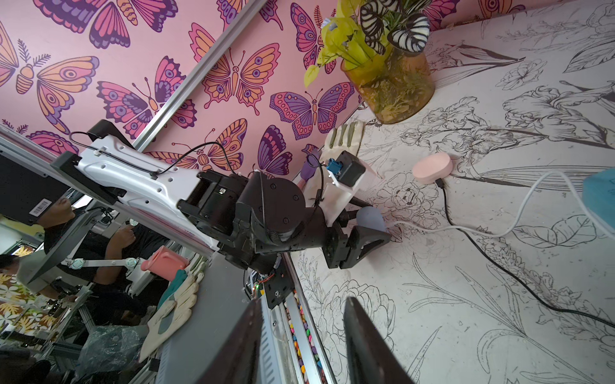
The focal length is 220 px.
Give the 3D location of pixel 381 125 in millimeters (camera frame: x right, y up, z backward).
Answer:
(205, 152, -560)

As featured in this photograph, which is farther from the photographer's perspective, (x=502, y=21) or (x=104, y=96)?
(x=104, y=96)

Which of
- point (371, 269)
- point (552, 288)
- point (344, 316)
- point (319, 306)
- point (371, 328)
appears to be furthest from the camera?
point (319, 306)

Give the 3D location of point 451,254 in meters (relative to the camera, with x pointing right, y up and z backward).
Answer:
(0.204, -0.084, -0.294)

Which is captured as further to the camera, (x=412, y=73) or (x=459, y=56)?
(x=459, y=56)

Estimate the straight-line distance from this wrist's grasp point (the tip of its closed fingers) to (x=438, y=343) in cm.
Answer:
25.4

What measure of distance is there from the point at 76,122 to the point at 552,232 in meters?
0.95

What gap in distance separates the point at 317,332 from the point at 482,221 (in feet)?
0.97

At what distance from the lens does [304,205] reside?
0.24 meters

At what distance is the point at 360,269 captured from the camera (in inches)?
14.70

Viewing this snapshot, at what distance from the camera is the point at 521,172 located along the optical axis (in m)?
0.29

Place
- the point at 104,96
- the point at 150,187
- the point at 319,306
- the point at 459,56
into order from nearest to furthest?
the point at 150,187
the point at 319,306
the point at 459,56
the point at 104,96

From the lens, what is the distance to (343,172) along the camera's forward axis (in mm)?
276

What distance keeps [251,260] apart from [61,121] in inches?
23.61

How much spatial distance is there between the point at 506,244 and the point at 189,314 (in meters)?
0.76

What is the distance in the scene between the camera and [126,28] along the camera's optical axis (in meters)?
0.53

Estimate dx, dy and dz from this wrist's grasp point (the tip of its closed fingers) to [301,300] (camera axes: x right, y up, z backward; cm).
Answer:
(-0.2, -15.4, -32.6)

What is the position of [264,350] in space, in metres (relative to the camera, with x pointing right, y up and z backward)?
(-0.072, -0.288, -0.411)

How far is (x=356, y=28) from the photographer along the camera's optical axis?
1.341 feet

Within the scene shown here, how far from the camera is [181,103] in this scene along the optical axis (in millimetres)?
593

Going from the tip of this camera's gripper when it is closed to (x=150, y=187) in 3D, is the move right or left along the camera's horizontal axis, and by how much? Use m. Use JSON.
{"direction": "left", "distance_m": 0.205}

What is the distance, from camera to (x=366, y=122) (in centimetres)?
61.7

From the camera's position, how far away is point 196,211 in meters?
0.28

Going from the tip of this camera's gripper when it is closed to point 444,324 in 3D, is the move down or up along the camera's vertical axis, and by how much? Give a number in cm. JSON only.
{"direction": "down", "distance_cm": 10.2}

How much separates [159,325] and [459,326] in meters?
0.84

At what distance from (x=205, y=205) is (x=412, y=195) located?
13.39 inches

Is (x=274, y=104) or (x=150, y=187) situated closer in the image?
(x=150, y=187)
